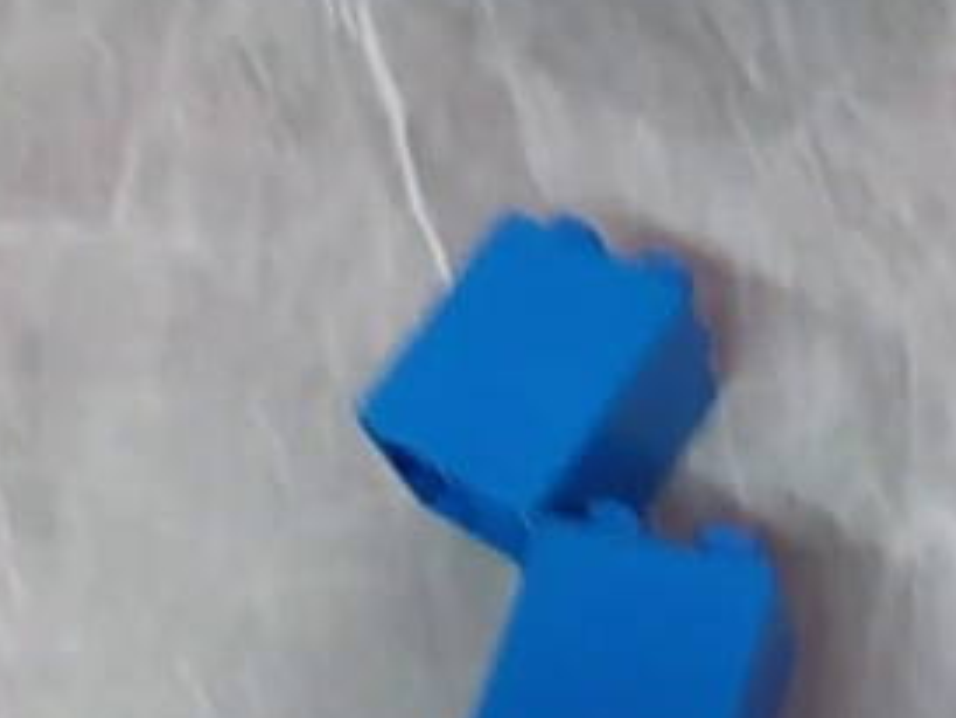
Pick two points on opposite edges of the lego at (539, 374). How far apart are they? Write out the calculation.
True size: about 4.0 cm
Edges: (441, 301), (668, 471)
Apparent size = sqrt((668 - 441)^2 + (471 - 301)^2) = 284 px
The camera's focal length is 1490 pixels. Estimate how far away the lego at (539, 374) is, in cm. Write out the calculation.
Depth = focal length * true size / apparent size = 1490 * 4.0 / 284 = 21.0 cm
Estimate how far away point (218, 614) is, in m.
0.235
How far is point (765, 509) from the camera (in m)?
0.212
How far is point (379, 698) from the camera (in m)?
0.220
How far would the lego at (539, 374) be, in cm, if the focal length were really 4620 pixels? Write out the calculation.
Depth = focal length * true size / apparent size = 4620 * 4.0 / 284 = 65.1 cm
